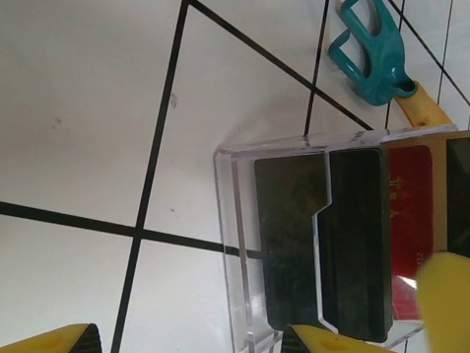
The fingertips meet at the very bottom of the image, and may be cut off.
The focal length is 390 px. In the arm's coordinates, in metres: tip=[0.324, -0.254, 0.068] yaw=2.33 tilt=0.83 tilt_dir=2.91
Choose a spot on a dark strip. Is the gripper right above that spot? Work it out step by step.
Dark strip: pixel (131, 267)
Spot straight below the gripper: (77, 291)
Gap right in the image ≈ 0.023 m
Gap up in the image ≈ 0.005 m
Image right, in the arm's axes = (cos(yaw), sin(yaw)) = (cos(2.33), sin(2.33)) = (-0.688, 0.725)
Image up, in the arm's axes = (-sin(yaw), cos(yaw)) = (-0.725, -0.688)
Move = gap right × image right + gap up × image up = 0.023 × (-0.688, 0.725) + 0.005 × (-0.725, -0.688) = (-0.019, 0.013) m
New position = tip + move = (0.324, -0.254) + (-0.019, 0.013) = (0.305, -0.241) m
Length of the move = √((-0.019)² + 0.013²) = 0.023 m
Lined up (within 0.02 m)? 0.023 ≥ 0.02, so no
